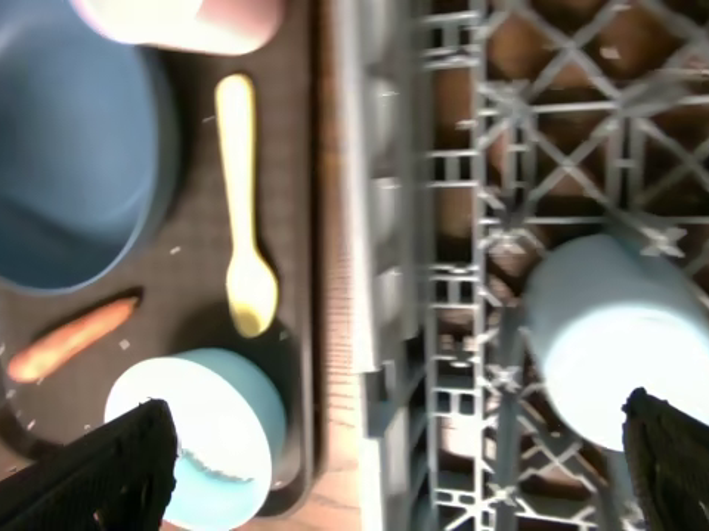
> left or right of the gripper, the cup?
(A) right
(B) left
(A) right
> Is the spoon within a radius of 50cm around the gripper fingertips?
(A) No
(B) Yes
(B) Yes
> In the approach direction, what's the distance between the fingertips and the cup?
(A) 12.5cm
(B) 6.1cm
(B) 6.1cm
